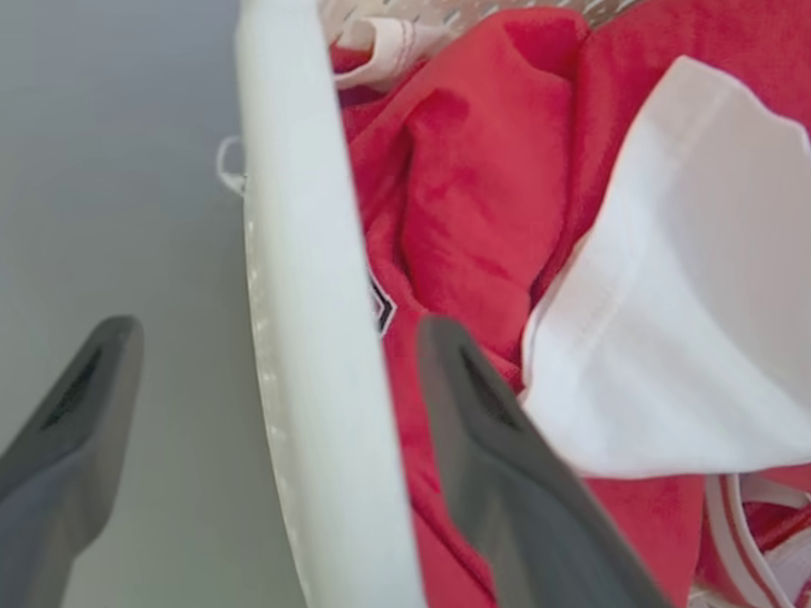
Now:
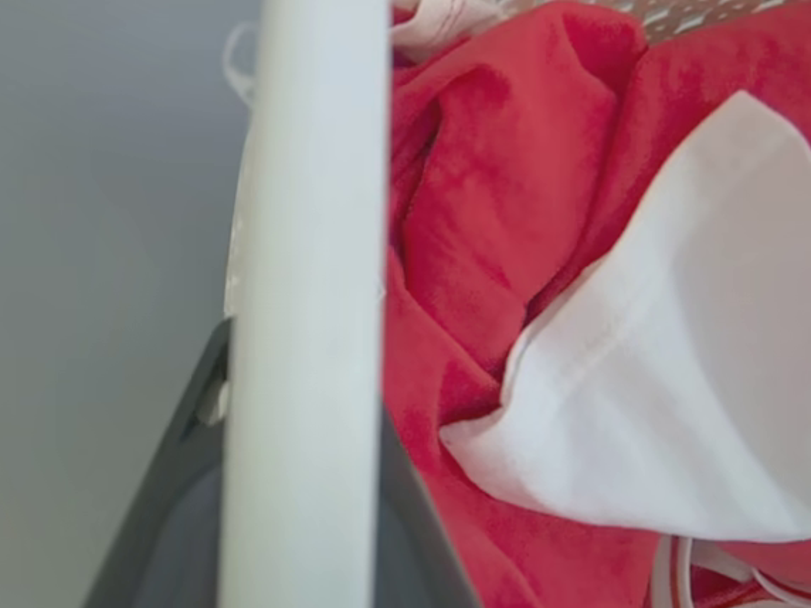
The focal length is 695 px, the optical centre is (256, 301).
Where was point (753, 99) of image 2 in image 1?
[694, 62]
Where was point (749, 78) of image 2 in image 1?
[687, 43]
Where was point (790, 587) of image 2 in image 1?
out of view
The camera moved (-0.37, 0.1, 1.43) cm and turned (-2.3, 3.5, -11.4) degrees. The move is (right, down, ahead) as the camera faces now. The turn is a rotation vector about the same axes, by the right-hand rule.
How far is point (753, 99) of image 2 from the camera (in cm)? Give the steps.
In image 1: (694, 62)
Lens distortion: too large to triangulate
Estimated depth ≈ 11.7 cm
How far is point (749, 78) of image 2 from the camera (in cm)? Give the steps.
In image 1: (687, 43)
Lens distortion: too large to triangulate
Estimated depth ≈ 12.1 cm
